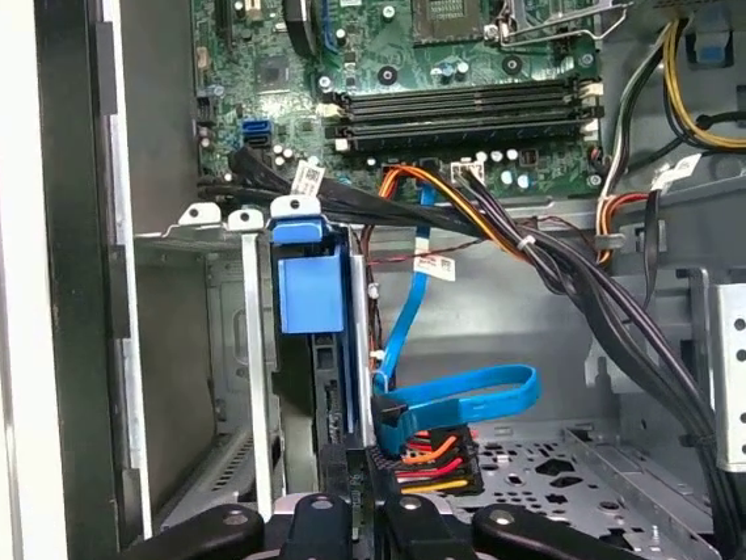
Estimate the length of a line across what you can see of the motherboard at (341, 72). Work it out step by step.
Actual size ≈ 24.7 cm
Opposite edges: (196, 72), (598, 72)
Size in pixels = 598 - 196 = 402 px
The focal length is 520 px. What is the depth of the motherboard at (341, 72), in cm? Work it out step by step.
Distance = focal length · actual size / size in pixels = 520 · 24.7 / 402 = 32.0 cm
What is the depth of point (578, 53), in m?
0.310
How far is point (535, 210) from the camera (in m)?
0.320
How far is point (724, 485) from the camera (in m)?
0.189
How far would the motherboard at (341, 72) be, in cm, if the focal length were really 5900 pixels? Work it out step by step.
Distance = focal length · actual size / size in pixels = 5900 · 24.7 / 402 = 362.5 cm
